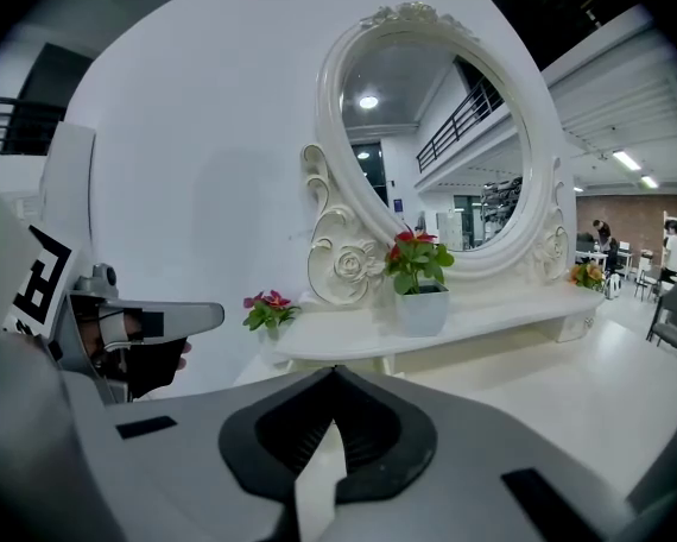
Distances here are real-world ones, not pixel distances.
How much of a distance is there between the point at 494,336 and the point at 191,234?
0.74 m

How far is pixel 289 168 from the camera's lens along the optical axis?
33.6 cm

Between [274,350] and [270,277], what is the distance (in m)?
0.18

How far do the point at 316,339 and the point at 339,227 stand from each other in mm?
193

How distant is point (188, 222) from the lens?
36.8 cm

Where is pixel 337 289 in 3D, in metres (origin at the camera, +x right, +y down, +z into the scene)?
(-0.001, 0.035, 0.341)

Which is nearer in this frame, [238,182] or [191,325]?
[191,325]

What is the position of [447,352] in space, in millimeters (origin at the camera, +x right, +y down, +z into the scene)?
(209, 154, 295)

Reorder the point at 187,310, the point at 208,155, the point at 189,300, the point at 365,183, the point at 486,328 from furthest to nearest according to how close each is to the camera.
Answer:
the point at 189,300
the point at 208,155
the point at 365,183
the point at 486,328
the point at 187,310

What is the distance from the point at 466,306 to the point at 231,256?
506 mm

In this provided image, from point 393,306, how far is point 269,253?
0.926 ft

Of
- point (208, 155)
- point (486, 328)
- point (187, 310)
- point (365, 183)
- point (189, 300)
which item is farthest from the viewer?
point (189, 300)

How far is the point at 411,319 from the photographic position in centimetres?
21.7

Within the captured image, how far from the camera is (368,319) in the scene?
0.30 m

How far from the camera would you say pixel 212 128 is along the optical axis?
314mm

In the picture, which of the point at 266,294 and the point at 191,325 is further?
the point at 266,294

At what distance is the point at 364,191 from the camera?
285mm

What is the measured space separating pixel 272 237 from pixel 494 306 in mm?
462

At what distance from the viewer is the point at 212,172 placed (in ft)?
1.12

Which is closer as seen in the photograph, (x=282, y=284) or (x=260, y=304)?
(x=260, y=304)

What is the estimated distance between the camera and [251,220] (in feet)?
1.20

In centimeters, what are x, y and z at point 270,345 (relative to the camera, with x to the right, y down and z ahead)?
(-12.7, 13.8, 30.7)

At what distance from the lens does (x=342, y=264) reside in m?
0.31
